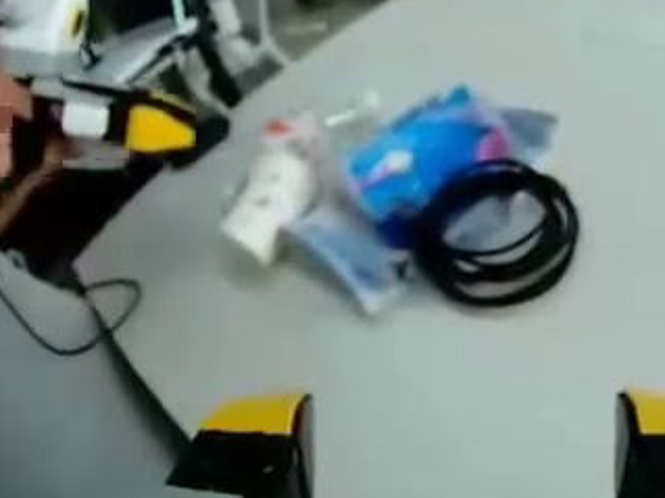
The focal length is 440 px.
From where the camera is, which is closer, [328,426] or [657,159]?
[328,426]

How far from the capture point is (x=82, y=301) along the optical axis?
0.451 m

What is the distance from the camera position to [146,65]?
1.746 ft

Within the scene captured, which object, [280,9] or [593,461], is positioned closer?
[593,461]

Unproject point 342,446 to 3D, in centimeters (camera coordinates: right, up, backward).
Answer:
(0.0, -11.0, -23.1)

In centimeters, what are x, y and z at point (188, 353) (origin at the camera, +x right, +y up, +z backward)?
(-11.5, -8.1, -32.9)

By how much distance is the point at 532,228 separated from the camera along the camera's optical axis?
27.2 cm

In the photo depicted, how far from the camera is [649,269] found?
0.215m

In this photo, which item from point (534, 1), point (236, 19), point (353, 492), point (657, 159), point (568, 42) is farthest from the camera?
point (236, 19)

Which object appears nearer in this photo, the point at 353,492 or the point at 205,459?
the point at 205,459

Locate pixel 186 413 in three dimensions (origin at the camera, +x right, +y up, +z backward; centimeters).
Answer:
(-10.9, -11.6, -28.8)

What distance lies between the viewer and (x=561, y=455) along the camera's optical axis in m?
0.176

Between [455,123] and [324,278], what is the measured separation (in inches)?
6.39

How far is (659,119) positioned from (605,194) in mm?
112

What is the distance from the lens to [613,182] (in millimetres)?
269

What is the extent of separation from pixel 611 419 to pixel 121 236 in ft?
1.718

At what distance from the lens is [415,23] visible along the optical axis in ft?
2.055

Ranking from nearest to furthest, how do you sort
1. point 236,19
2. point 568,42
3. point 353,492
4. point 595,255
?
point 353,492, point 595,255, point 568,42, point 236,19

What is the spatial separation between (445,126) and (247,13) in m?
1.560

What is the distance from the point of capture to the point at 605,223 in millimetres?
251

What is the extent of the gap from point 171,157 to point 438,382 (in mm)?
473

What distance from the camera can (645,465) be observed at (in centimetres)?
6.2

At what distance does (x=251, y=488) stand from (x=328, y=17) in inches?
149.84
